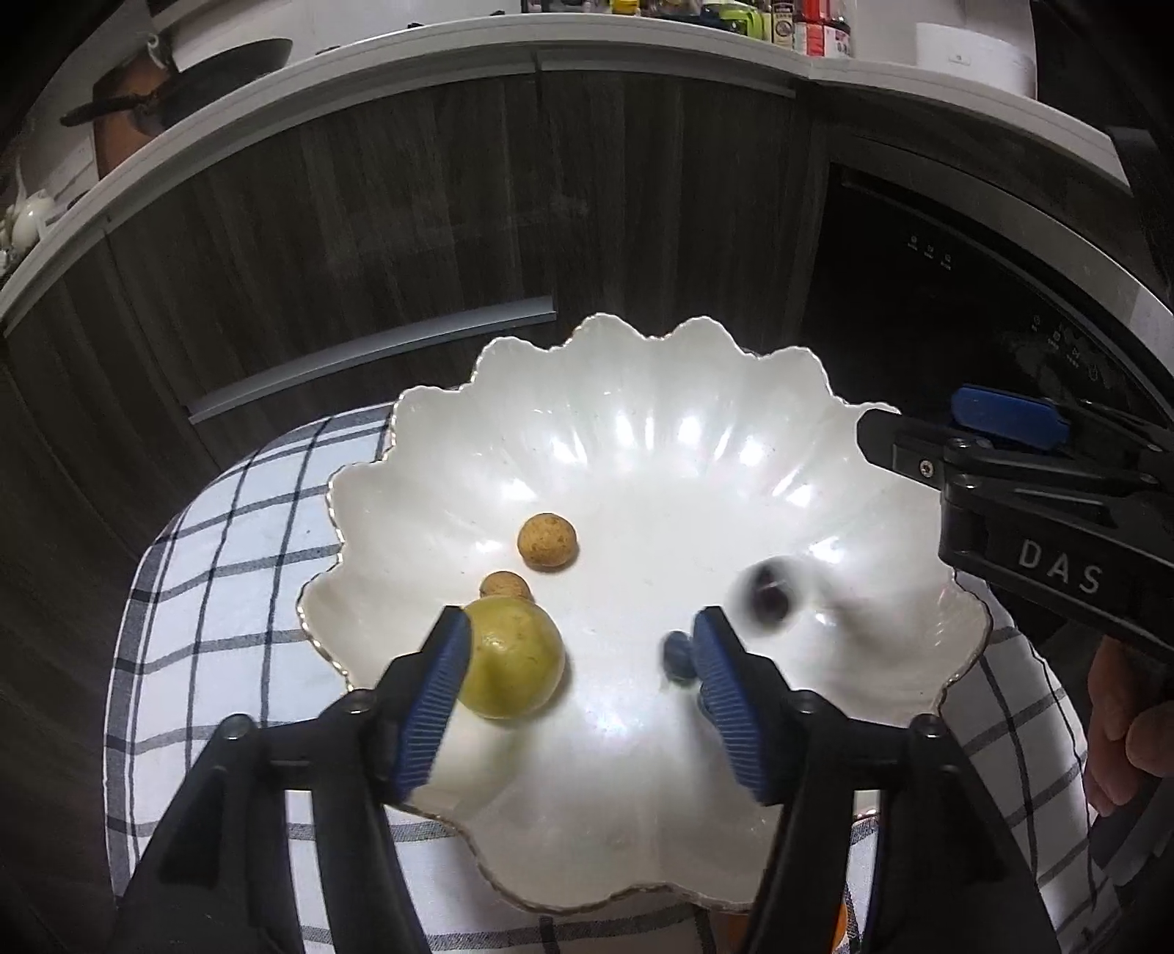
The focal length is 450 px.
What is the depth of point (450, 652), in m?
0.097
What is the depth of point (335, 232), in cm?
40.5
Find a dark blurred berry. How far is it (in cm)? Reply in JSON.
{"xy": [767, 595], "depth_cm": 20.4}
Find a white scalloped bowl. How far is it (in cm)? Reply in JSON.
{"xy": [660, 410], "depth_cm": 26.4}
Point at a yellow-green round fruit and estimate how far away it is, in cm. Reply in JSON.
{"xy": [513, 664], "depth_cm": 14.7}
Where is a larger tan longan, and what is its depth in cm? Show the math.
Location: (547, 541)
Endpoints: (517, 547), (577, 537)
Apparent size = sqrt((577 - 517)^2 + (547 - 537)^2) = 61 px
Physical size ≈ 2.9 cm
Distance from the camera = focal length * physical size / apparent size = 450 * 2.9 / 61 = 21.4 cm
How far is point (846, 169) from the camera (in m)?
0.406
